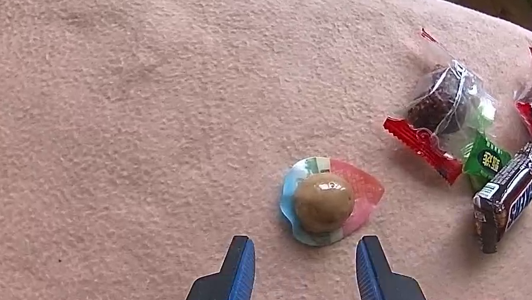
### which way does the green wrapper located at (484,158) need to move to get to the soft pink cloth located at (61,136)? left or right?
left

### Given that the green wrapper located at (484,158) won't move, must the brown egg-shaped snack located at (323,201) go left or right to reach it?
right

### On the screen, to get to the brown egg-shaped snack located at (323,201), which vertical direction does the soft pink cloth located at (61,136) need to take?
down

### I'm curious, is the brown egg-shaped snack located at (323,201) wider than 50 millimetres? (yes/no)
no

